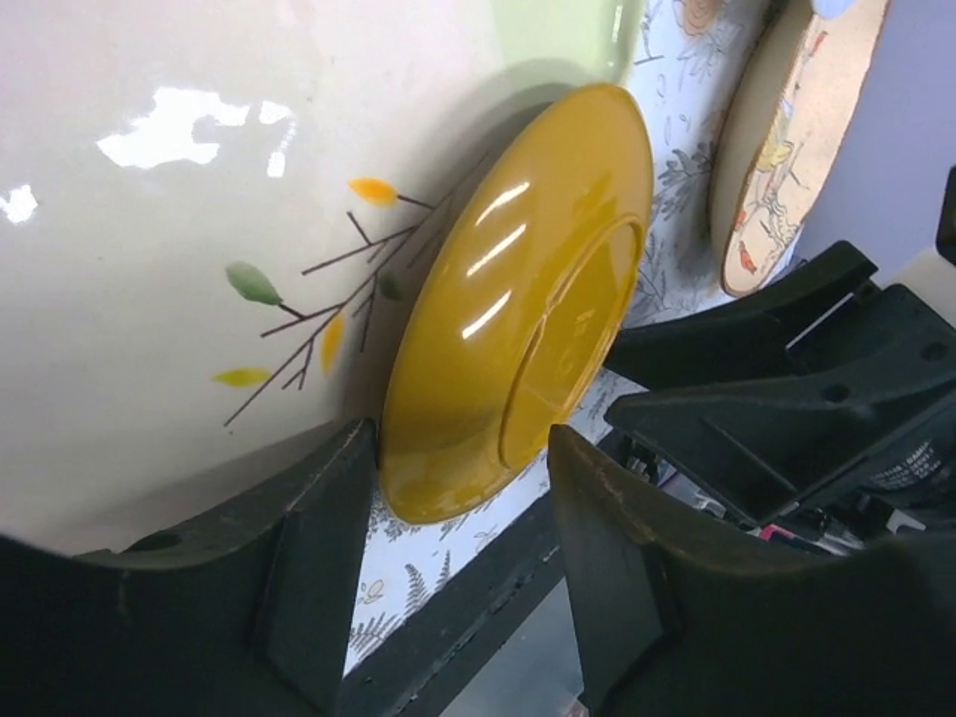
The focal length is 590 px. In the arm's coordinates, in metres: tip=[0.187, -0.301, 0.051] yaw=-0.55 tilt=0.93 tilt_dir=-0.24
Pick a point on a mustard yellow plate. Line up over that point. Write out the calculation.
Mustard yellow plate: at (523, 302)
Going straight down, the gripper lands at: (452, 429)
Offset right in the picture ≈ 0.022 m
Offset up in the picture ≈ 0.030 m
Picture right, in the arm's axes = (cos(yaw), sin(yaw)) = (cos(-0.55), sin(-0.55)) = (0.853, -0.523)
Picture up, in the arm's axes = (-sin(yaw), cos(yaw)) = (0.523, 0.853)
Move = offset right × picture right + offset up × picture up = 0.022 × (0.853, -0.523) + 0.030 × (0.523, 0.853) = (0.034, 0.014) m
Goal = tip + move = (0.187, -0.301) + (0.034, 0.014) = (0.221, -0.287) m
Length of the move = √(0.034² + 0.014²) = 0.037 m
Lined up before the move (within 0.02 m)? 0.037 ≥ 0.02, so no
